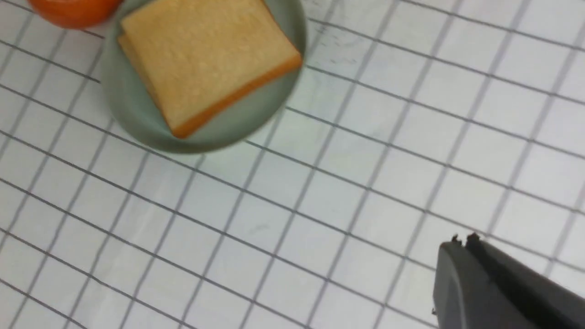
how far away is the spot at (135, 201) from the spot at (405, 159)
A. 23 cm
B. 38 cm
A
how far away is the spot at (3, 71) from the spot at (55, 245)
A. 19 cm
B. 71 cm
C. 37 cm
A
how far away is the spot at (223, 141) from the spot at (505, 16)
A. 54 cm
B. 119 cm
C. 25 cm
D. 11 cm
C
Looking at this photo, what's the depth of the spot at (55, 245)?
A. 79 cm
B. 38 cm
B
